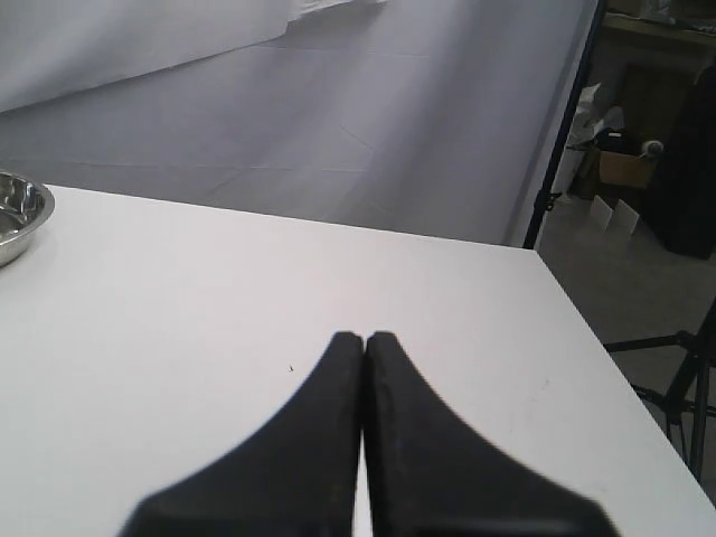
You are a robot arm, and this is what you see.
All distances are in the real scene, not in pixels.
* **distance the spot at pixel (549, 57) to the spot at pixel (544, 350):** 19.0 in
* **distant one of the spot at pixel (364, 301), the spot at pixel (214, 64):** The spot at pixel (214, 64)
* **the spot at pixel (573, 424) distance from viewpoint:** 14.2 in
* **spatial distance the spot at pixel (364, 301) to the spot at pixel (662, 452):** 8.8 in
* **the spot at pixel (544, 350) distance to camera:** 16.6 in
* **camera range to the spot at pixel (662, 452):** 13.8 in
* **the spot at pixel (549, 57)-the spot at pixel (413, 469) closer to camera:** The spot at pixel (413, 469)
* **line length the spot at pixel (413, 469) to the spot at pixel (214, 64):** 28.9 in
